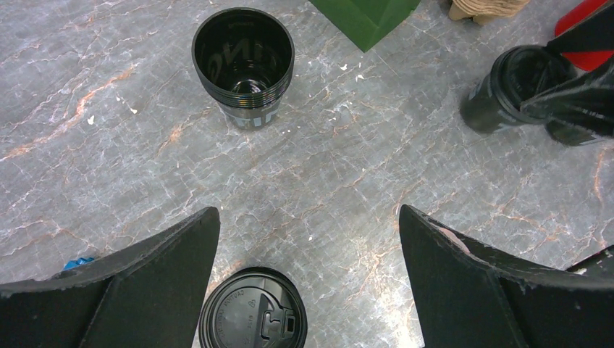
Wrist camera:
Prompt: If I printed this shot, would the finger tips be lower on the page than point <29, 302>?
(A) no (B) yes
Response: (A)

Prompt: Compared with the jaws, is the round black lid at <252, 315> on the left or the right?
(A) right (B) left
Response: (B)

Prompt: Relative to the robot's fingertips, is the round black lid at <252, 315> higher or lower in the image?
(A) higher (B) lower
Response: (B)

